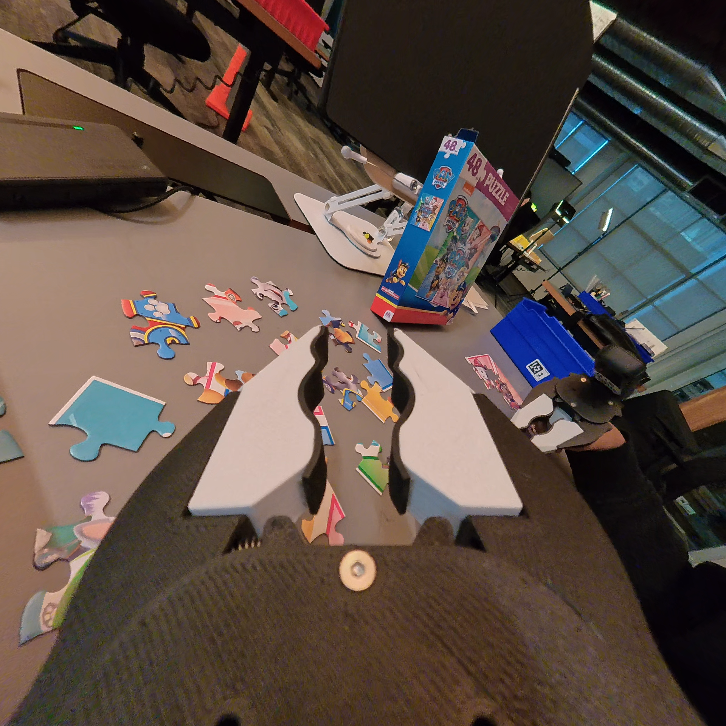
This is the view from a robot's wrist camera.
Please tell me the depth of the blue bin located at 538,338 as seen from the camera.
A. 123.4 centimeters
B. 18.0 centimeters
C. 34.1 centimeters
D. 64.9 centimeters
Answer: D
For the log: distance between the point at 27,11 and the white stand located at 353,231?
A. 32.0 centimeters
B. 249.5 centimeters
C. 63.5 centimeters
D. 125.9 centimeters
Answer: B
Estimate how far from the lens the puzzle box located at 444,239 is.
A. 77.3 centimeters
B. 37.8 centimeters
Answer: B
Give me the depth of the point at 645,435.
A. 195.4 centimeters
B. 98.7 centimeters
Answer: A
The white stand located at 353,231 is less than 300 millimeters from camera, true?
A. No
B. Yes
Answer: A
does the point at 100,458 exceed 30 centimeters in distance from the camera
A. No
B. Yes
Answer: A
